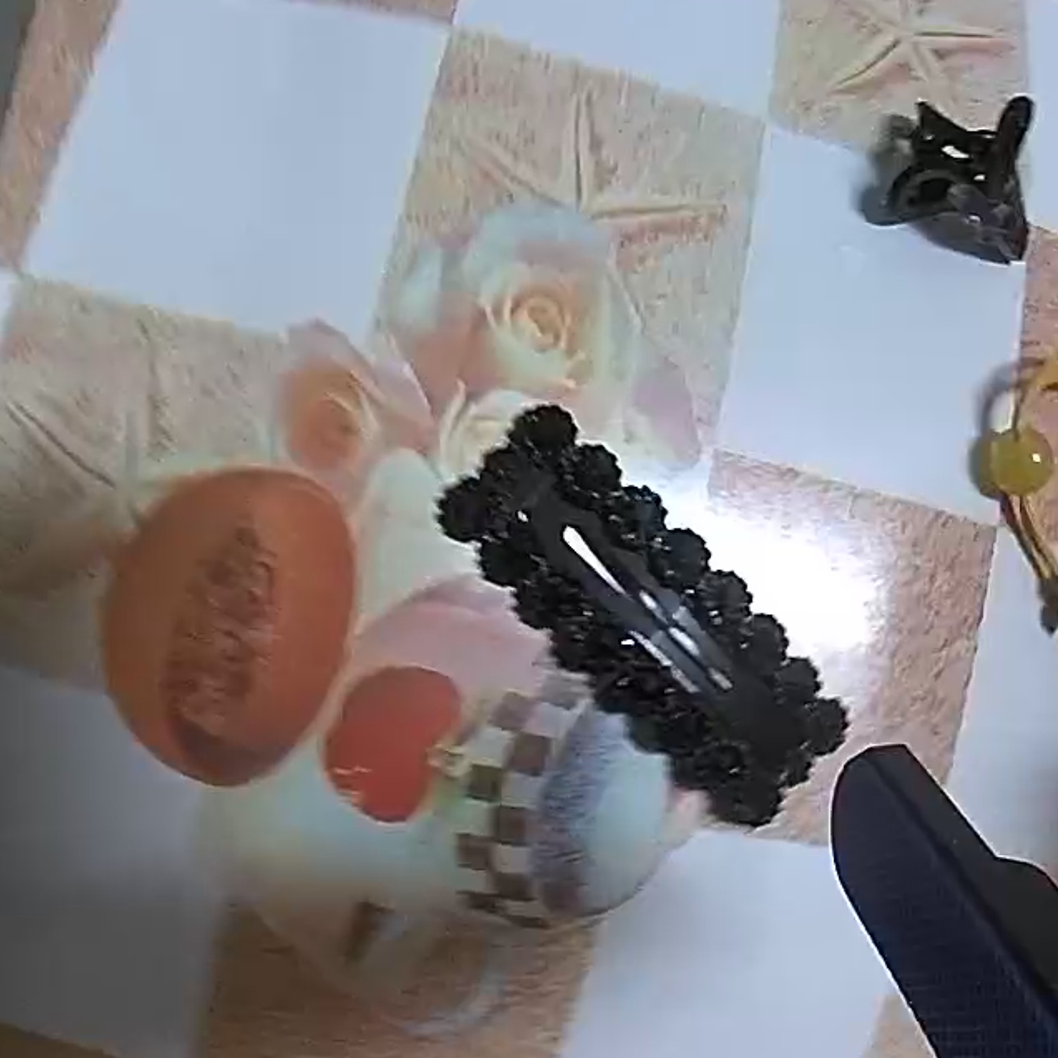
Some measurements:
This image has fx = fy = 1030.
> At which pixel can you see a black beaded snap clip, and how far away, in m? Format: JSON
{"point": [636, 610], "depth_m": 0.165}
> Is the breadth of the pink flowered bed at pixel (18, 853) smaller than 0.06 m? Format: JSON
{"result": null}
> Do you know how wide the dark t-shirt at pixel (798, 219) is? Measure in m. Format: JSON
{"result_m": null}
